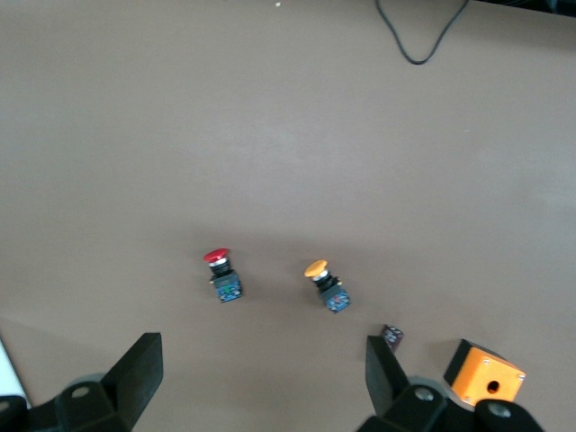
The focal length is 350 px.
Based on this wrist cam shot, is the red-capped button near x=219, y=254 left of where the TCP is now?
Yes.
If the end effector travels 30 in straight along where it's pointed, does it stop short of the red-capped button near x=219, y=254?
No.
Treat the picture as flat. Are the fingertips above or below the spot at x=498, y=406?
Above.
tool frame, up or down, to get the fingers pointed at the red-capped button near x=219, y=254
Down.
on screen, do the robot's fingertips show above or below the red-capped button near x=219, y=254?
Below.
